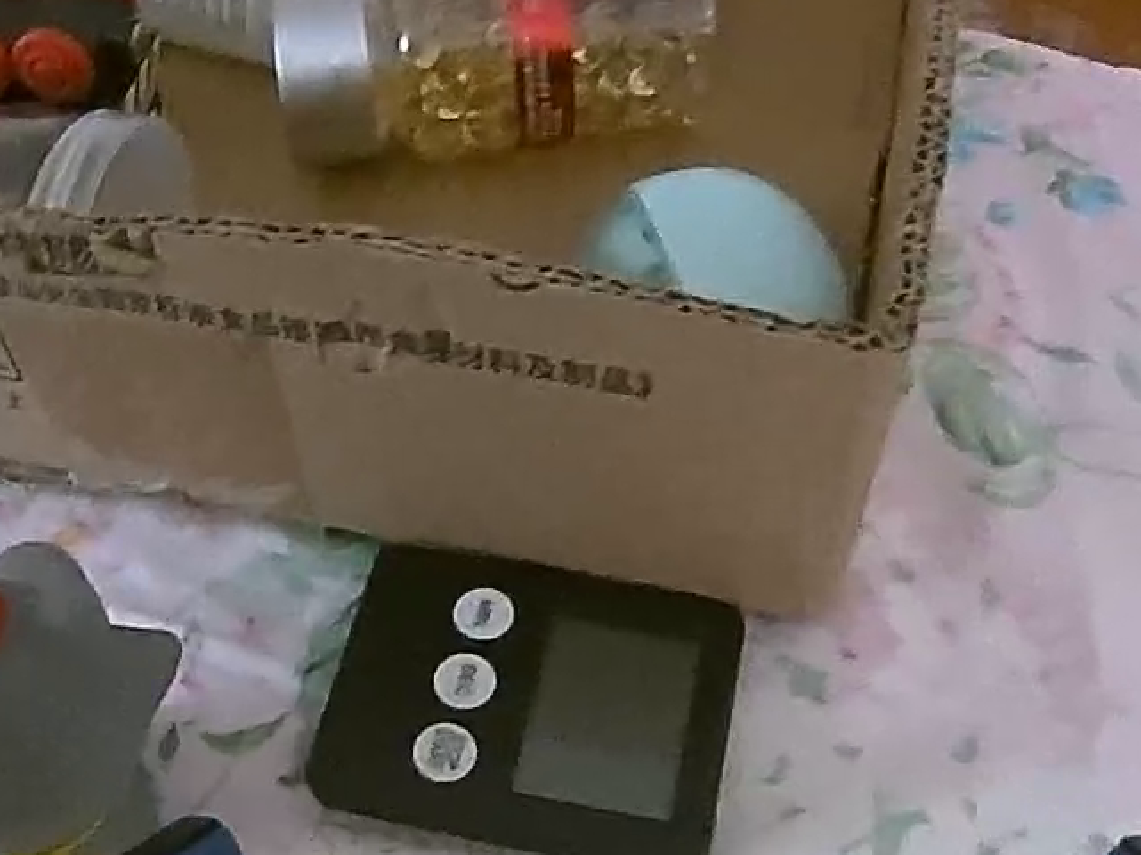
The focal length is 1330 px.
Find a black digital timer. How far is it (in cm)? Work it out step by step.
Location: (508, 706)
Edge pixels: (337, 671), (727, 747)
Apparent size = √((727 − 337)² + (747 − 671)²) = 397 px
Actual size ≈ 6.9 cm
Depth = focal length × actual size ÷ apparent size = 1330 × 6.9 ÷ 397 = 23.1 cm
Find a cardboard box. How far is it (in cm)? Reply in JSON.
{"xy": [388, 351], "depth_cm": 20.0}
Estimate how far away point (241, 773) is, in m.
0.221
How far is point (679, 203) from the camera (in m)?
0.254
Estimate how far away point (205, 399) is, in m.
0.218
